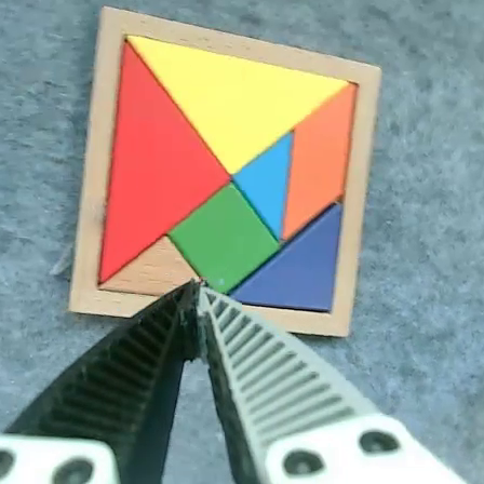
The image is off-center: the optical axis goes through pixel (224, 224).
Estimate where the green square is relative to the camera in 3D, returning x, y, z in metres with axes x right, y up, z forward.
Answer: -0.001, -0.006, 0.203
